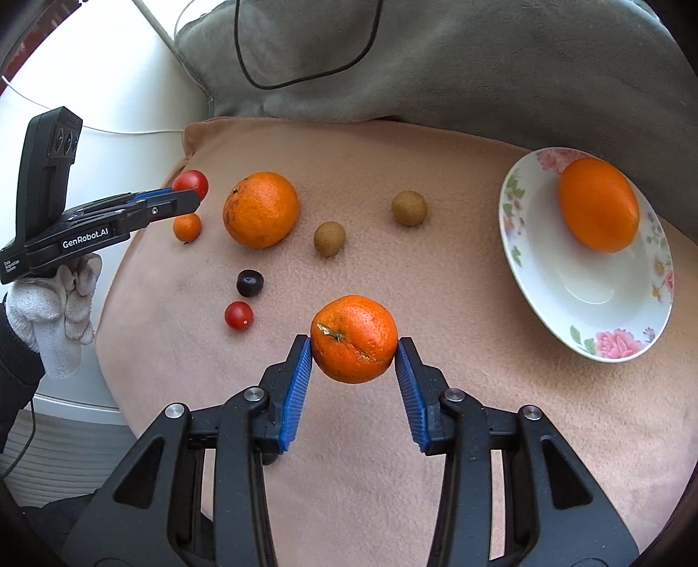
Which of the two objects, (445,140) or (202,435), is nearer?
(202,435)

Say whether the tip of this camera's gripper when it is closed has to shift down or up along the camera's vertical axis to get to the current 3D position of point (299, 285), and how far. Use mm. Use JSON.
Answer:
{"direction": "up", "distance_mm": 28}

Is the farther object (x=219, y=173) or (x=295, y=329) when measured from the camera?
(x=219, y=173)

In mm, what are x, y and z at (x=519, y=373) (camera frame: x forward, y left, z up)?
(143, -111, -65)

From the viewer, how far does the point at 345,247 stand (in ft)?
0.705

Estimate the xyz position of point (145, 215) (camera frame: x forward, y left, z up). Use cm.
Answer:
(13.7, 13.5, 4.0)

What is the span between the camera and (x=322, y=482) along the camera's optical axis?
14.7 cm

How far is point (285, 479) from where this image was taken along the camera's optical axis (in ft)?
0.503

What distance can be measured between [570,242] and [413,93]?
171mm

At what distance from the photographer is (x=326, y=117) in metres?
0.266

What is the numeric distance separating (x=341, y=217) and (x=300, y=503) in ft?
0.774

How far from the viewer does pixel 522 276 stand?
140 millimetres

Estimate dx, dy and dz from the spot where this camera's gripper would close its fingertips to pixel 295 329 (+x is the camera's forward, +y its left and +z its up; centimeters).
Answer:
(7.2, 4.3, -0.5)

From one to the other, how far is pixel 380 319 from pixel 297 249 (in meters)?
0.138

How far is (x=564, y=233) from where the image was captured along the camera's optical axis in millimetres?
158

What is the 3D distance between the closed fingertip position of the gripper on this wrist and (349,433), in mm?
76

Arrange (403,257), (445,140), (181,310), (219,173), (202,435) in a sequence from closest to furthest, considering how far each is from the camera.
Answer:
(202,435), (403,257), (445,140), (181,310), (219,173)

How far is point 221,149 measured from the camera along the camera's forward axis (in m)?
0.335

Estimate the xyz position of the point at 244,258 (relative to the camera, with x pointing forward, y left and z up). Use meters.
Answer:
(0.244, 0.102, 0.016)

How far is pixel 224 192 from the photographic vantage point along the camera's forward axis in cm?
29.2

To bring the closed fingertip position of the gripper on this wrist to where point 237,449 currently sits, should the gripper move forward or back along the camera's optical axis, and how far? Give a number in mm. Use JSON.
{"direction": "back", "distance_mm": 77}

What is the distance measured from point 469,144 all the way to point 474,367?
0.629ft

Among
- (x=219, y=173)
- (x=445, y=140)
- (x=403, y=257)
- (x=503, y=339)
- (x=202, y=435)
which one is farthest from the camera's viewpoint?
(x=219, y=173)

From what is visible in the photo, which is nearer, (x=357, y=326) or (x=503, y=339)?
(x=357, y=326)

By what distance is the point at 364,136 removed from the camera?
0.257m

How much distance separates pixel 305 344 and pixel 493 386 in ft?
0.409

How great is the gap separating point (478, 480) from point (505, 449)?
0.027 meters
